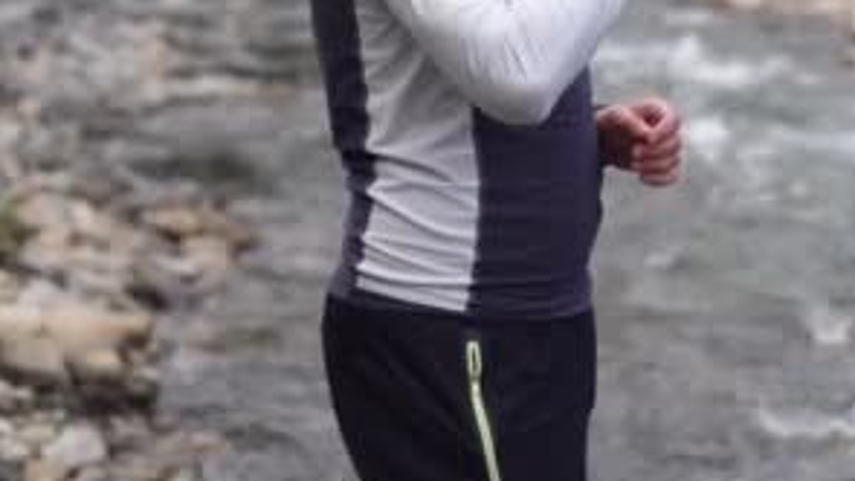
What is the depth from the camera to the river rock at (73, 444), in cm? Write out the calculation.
Opposite edges: (39, 450), (107, 450)
Actual size across the view ~ 18.7 cm
Size in pixels = 107 - 39 = 68 px
Focal length ~ 1930 px
Distance = focal length * actual size / size in pixels = 1930 * 18.7 / 68 = 530.8 cm
